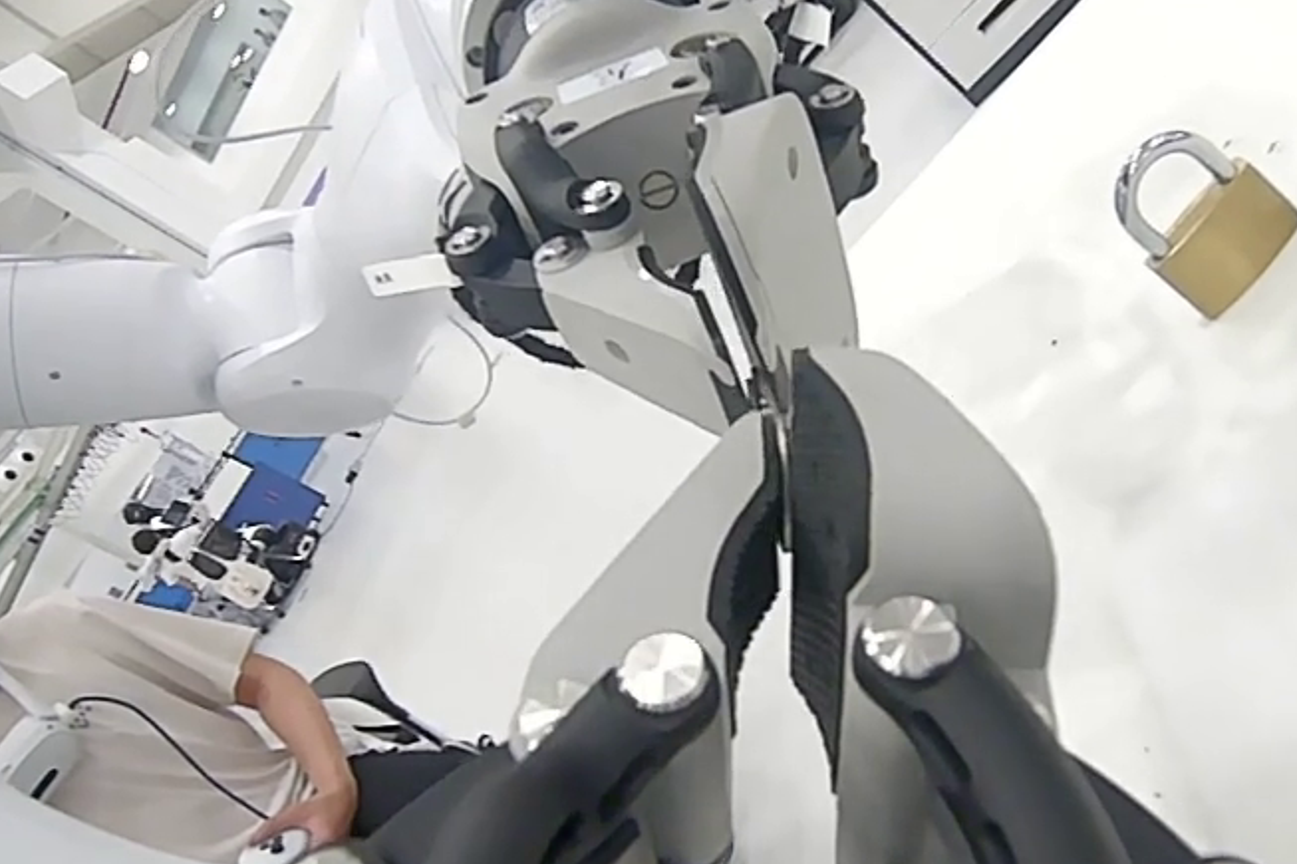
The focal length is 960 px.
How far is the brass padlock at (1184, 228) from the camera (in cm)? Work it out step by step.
Real size ≈ 4.2 cm
Opposite edges: (1151, 267), (1243, 161)
Size in the image = √((1243 − 1151)² + (267 − 161)²) = 140 px
Distance from the camera = focal length × real size / size in the image = 960 × 4.2 / 140 = 28.8 cm
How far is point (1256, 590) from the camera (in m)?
0.25
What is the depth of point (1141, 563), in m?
0.29
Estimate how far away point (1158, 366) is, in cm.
32.8
